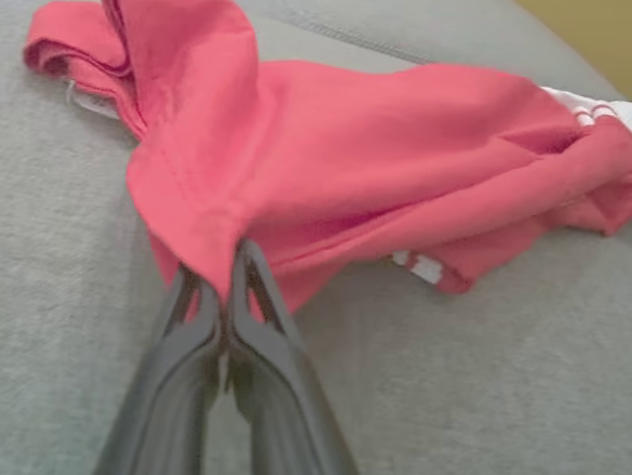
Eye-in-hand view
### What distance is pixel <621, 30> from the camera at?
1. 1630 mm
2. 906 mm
2. 906 mm

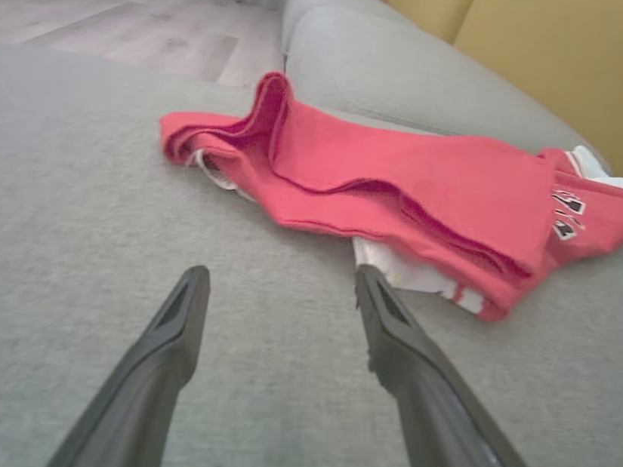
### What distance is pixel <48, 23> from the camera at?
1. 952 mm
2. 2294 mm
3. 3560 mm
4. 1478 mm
4. 1478 mm

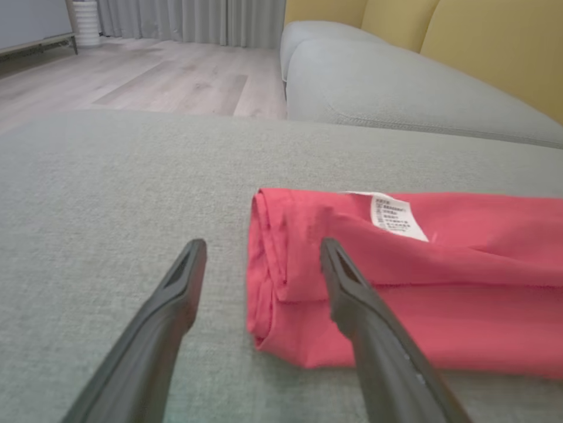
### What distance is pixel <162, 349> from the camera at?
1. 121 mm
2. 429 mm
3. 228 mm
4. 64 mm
4. 64 mm

